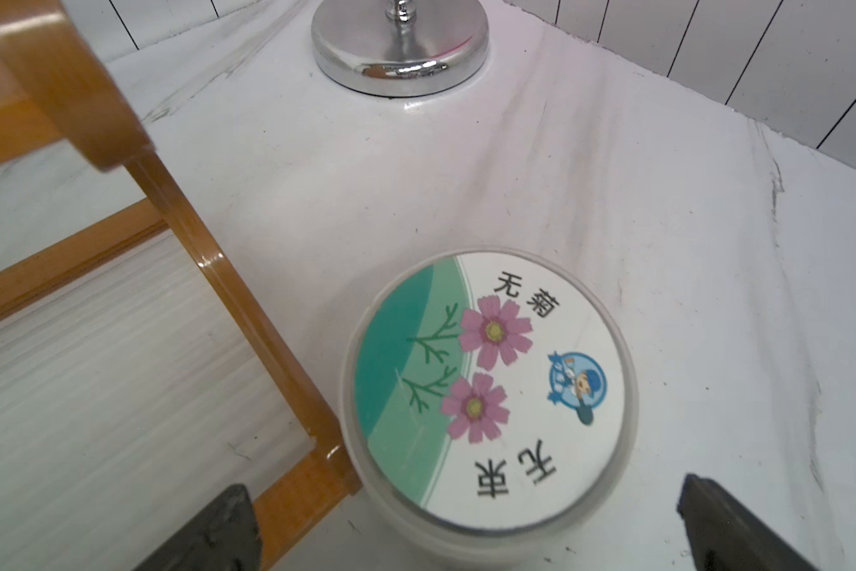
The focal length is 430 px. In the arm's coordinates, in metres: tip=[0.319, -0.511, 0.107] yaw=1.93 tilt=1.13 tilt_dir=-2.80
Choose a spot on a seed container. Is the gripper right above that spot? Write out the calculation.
Seed container: pixel (492, 395)
Where the gripper would land: (460, 499)
Offset right in the image: about 0.008 m
Offset up in the image: about 0.022 m
Image right, in the arm's axes = (cos(yaw), sin(yaw)) = (cos(1.93), sin(1.93)) = (-0.352, 0.936)
Image up, in the arm's axes = (-sin(yaw), cos(yaw)) = (-0.936, -0.352)
Move = offset right * image right + offset up * image up = 0.008 * (-0.352, 0.936) + 0.022 * (-0.936, -0.352) = (-0.023, 0.000) m
Target = tip + move = (0.319, -0.511) + (-0.023, 0.000) = (0.296, -0.511) m
Length of the move = sqrt((-0.023)^2 + 0.000^2) = 0.023 m
Lined up (within 0.02 m)? 0.023 >= 0.02, so no
